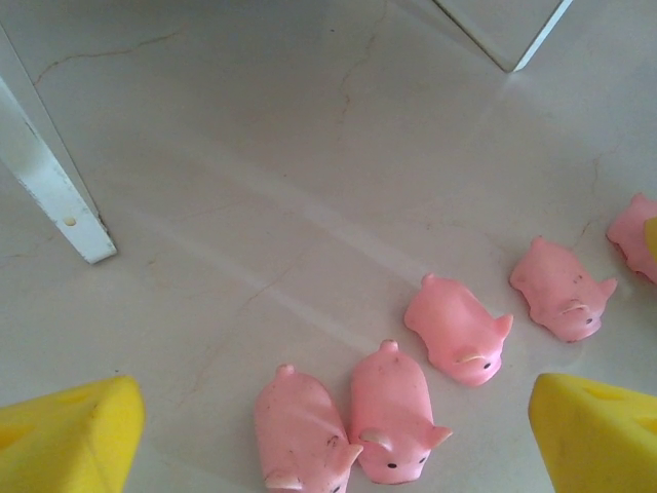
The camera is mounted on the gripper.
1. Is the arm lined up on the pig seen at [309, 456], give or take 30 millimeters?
No.
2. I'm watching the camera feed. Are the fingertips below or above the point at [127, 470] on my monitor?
Above.
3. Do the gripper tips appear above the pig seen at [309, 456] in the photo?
Yes.
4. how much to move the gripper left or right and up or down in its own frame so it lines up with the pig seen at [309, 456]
8 millimeters left, 45 millimeters down.
